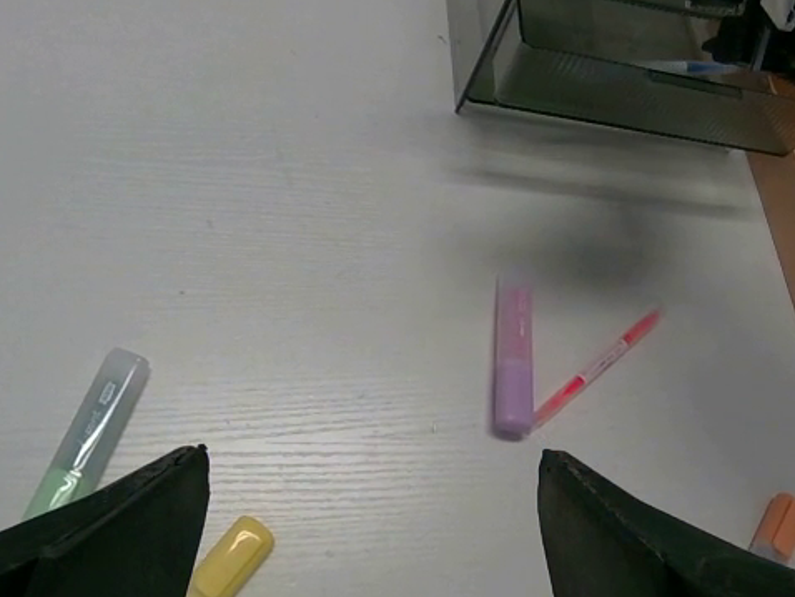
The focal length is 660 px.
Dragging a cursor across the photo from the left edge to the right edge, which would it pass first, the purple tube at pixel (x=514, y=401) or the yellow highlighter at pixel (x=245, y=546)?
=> the yellow highlighter
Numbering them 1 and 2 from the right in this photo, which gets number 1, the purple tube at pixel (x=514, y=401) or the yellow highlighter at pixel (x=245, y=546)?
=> the purple tube
